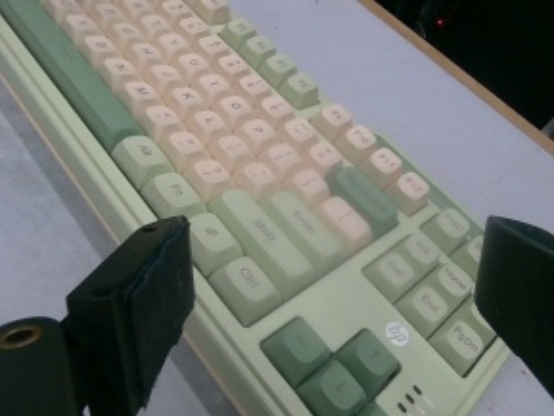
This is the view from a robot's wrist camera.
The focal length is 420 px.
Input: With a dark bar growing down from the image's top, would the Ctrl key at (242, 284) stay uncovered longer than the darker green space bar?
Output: yes
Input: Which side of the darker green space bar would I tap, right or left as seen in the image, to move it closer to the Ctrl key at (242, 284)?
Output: left
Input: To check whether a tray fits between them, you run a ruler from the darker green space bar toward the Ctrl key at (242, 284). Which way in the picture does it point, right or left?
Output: right
